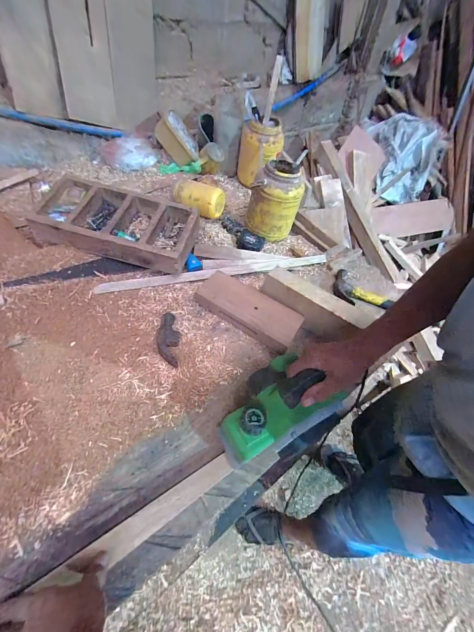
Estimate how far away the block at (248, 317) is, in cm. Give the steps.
Edges: (203, 281), (293, 340)
Physical span ≈ 26.5 cm
Span in the image = sqrt((293 - 203)^2 + (340 - 281)^2) = 108 px
Focal length ≈ 260 px
Depth = focal length * physical span / span in the image = 260 * 26.5 / 108 = 63.8 cm
